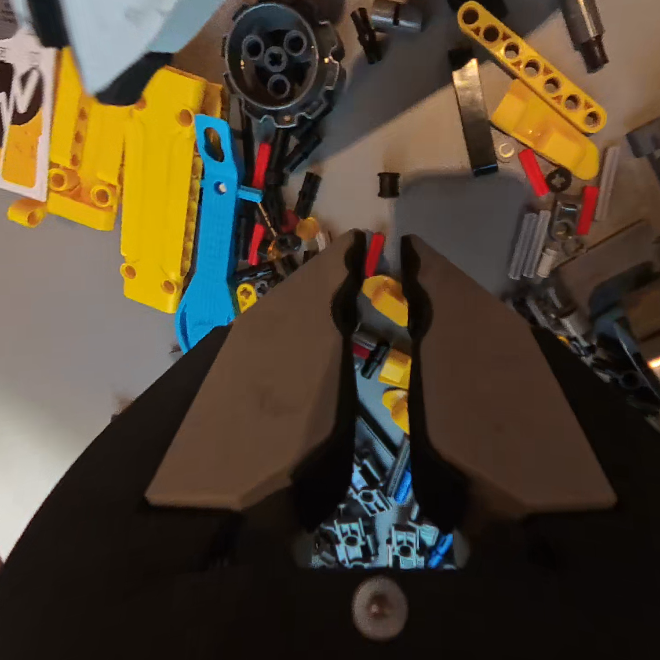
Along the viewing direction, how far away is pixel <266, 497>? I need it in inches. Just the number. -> 3
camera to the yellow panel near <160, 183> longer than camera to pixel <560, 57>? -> Yes.
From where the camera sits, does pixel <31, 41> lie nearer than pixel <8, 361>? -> Yes.
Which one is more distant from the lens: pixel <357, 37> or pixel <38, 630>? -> pixel <357, 37>
